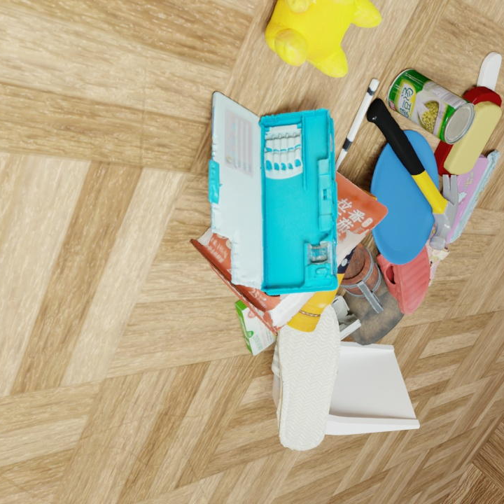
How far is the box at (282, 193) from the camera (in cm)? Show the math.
Edge pixels: (273, 114), (273, 295)
Real span parallel to the image plane ≈ 21.7 cm
Span in pixels = 295 − 114 = 181 px
Focal length ≈ 640 px
Distance from the camera = focal length × real span ÷ span in pixels = 640 × 21.7 ÷ 181 = 76.7 cm
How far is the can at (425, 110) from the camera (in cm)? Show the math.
Edge pixels: (392, 82), (468, 130)
Real span parallel to the image plane ≈ 13.3 cm
Span in pixels = √((468 − 392)² + (130 − 82)²) = 90 px
Distance from the camera = focal length × real span ÷ span in pixels = 640 × 13.3 ÷ 90 = 94.6 cm
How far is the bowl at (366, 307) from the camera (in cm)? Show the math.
Edge pixels: (356, 283), (385, 336)
Real span parallel to the image plane ≈ 11.8 cm
Span in pixels = √((385 − 356)² + (336 − 283)²) = 60 px
Distance from the camera = focal length × real span ÷ span in pixels = 640 × 11.8 ÷ 60 = 125.9 cm
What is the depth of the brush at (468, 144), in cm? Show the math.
Edge pixels: (490, 87), (447, 175)
Real span parallel to the image plane ≈ 17.5 cm
Span in pixels = √((490 − 447)² + (175 − 87)²) = 98 px
Distance from the camera = focal length × real span ÷ span in pixels = 640 × 17.5 ÷ 98 = 114.3 cm
